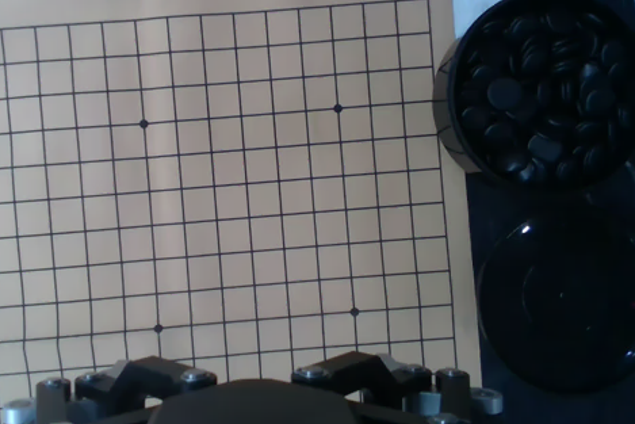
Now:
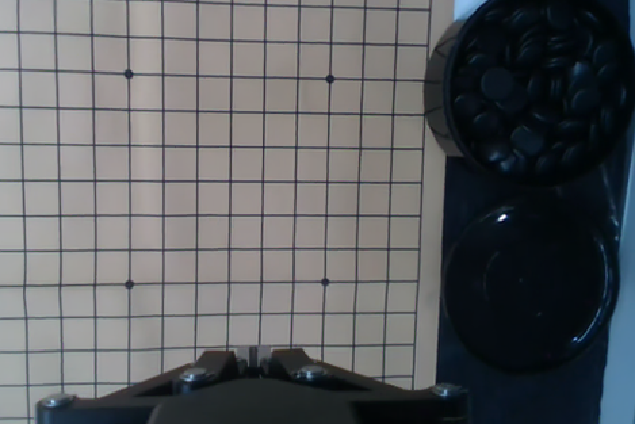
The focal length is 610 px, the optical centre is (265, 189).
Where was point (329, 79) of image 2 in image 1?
[337, 108]
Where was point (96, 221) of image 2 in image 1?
[123, 268]
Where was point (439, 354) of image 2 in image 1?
[484, 380]
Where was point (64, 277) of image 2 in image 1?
[95, 325]
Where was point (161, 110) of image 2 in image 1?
[177, 154]
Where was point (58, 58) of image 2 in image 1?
[78, 116]
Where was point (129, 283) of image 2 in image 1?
[158, 327]
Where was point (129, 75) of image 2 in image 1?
[144, 124]
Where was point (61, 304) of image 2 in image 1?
[94, 353]
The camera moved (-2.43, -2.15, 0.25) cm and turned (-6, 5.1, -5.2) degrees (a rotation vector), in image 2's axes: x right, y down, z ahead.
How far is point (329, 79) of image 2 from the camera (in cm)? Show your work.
Match in image 1: (337, 108)
Lens distortion: small
Without the rotation = (337, 108) rotated by (6, -5.1, 5.2) degrees = (293, 47)
Parallax in x = 293 - 329 = -36 px
Pixels from centre = 293 - 265 = 28 px
Depth = (focal length * move right - pixels from centre * move ahead) / parallax = (610 * (-2.43) - 28 * 0.25) / (-36) = (-1482.3 - 7) / (-36) = -1489.3 / (-36) = 41.4 cm
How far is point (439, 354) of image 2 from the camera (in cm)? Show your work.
Match in image 1: (484, 380)
Lens distortion: small
Without the rotation = (484, 380) rotated by (6, -5.1, 5.2) degrees = (405, 323)
Parallax in x = 405 - 439 = -34 px
Pixels from centre = 405 - 265 = 140 px
Depth = (focal length * move right - pixels from centre * move ahead) / parallax = (610 * (-2.43) - 140 * 0.25) / (-34) = (-1482.3 - 35) / (-34) = -1517.3 / (-34) = 44.6 cm
